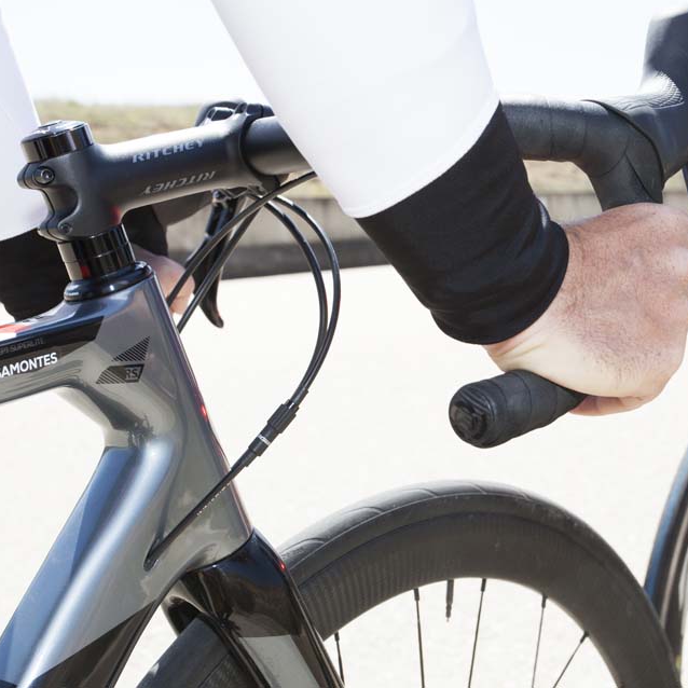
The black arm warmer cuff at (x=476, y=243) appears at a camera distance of 29.1 inches.
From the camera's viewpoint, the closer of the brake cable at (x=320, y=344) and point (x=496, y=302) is point (x=496, y=302).
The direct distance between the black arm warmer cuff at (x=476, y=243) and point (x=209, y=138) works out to 7.0 inches.
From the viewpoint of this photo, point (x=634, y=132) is 32.0 inches away.
